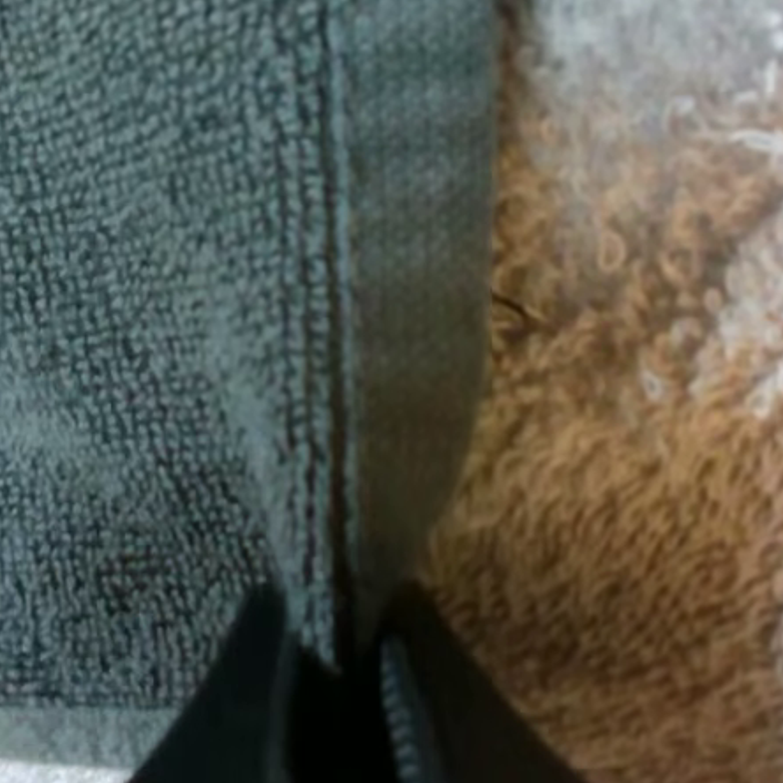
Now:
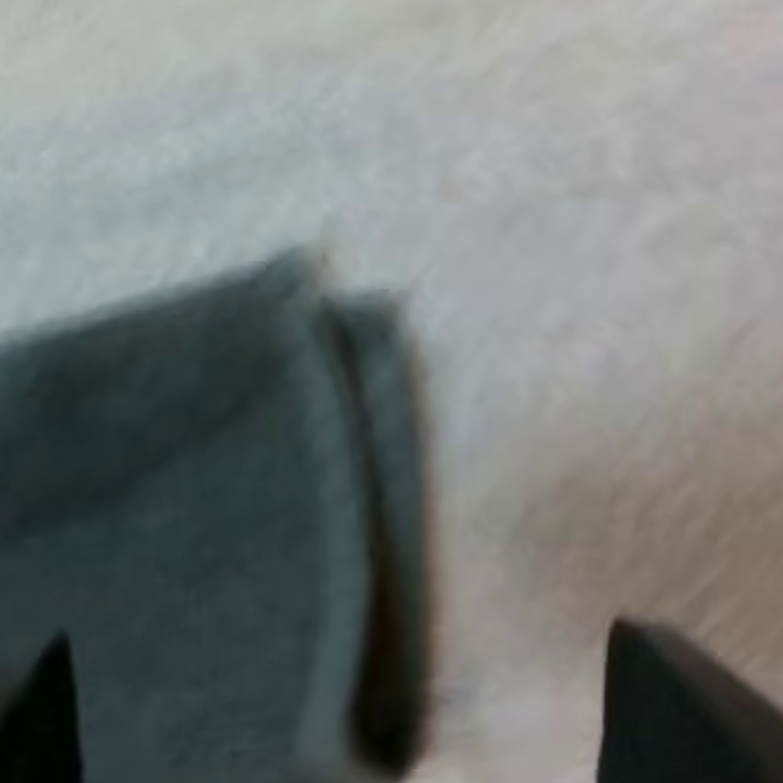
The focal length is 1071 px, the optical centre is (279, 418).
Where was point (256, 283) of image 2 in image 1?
out of view
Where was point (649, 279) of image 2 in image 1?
out of view
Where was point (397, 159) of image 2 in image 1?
out of view
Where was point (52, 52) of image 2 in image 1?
out of view
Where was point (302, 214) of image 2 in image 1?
out of view
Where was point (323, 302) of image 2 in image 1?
out of view
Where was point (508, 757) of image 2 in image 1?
out of view
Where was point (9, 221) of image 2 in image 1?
out of view
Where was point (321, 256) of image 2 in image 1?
out of view
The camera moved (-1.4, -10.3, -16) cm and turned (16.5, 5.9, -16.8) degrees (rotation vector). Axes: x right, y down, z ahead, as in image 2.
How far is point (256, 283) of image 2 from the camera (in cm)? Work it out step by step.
Same point in image 1: out of view, so can't triangulate
Depth by eye ≈ 28.6 cm
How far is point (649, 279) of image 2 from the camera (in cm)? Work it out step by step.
Same point in image 1: out of view, so can't triangulate
Depth by eye ≈ 25.7 cm
